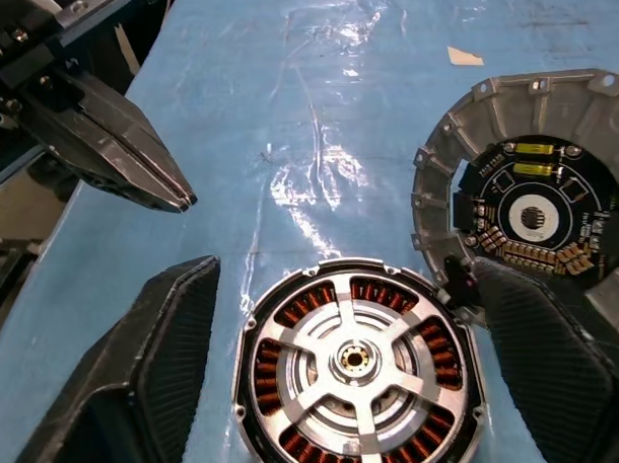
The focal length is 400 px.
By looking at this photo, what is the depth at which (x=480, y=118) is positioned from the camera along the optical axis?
13.4 cm

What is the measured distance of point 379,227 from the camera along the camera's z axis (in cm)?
22.7

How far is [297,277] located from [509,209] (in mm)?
89

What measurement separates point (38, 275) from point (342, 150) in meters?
0.200

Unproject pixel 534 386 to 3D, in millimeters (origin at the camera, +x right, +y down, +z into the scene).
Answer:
(43, 30, 77)

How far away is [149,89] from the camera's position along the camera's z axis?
33.4cm

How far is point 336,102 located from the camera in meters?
0.302

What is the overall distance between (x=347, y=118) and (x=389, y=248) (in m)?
0.117

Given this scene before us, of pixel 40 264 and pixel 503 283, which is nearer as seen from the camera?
pixel 503 283

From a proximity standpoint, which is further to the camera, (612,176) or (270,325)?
(270,325)

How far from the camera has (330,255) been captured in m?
0.218

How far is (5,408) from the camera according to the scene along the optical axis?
0.179 m

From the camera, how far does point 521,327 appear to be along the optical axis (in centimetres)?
8.3

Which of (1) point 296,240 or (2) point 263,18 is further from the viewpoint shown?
(2) point 263,18

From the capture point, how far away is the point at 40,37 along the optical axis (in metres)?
0.144

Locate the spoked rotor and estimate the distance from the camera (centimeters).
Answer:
(355, 359), 15.5 centimeters

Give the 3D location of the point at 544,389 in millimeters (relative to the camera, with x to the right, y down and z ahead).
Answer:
(44, 29, 75)

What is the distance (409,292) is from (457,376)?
38 millimetres
